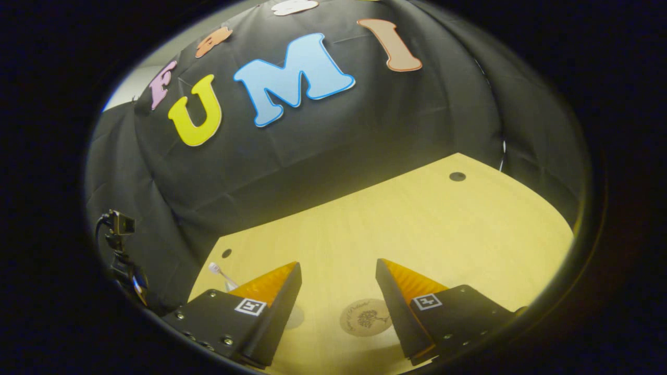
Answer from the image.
> How far from the camera would you say the surface at (443,135) is? Use a full sentence.
The estimated depth of the surface at (443,135) from the camera is 48.4 cm.
> Determine the additional camera distance of the surface at (224,191) over the surface at (428,170). Use a full sentence.
Behind the surface at (428,170), at a greater camera distance, sits the surface at (224,191), by 8.1 cm.
> Find the distance between the surface at (409,108) and the surface at (352,122). Use a full sentence.
distance from the surface at (409,108) to the surface at (352,122) is roughly 20.1 cm
> For the log: distance between the surface at (239,271) and the surface at (443,135)? Use a full sentence.
Measured in 3D, the distance from the surface at (239,271) to the surface at (443,135) is 84.3 cm.
> i need the depth for the surface at (402,85)
Tell me briefly.
The depth at the surface at (402,85) is 40.1 cm.
> What's the distance from my viewpoint to the surface at (239,271)? Use a full sentence.
In this image, the depth of the surface at (239,271) is roughly 38.3 cm.
> What's the spatial distance between the surface at (402,85) and the surface at (224,191)? Use a full sentence.
The straight-line distance between the surface at (402,85) and the surface at (224,191) is 78.5 cm.
